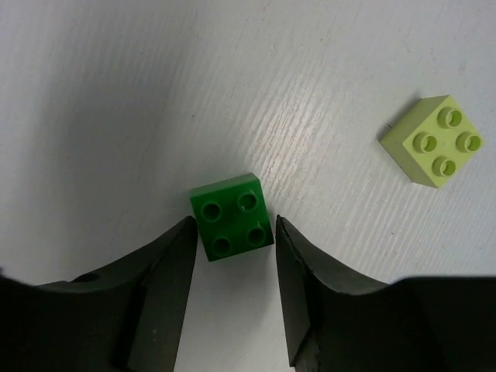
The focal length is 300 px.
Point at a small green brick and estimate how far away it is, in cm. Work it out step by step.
Position in the image: (229, 209)
Edges: (198, 226), (266, 207)
Apparent span = √((266 - 198)² + (226 - 207)²) = 71 px
True span ≈ 3.1 cm
Distance from the camera = focal length · true span / apparent span = 300 · 3.1 / 71 = 13.1 cm
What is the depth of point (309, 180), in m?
0.16
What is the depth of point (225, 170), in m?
0.15
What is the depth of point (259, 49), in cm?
14.1
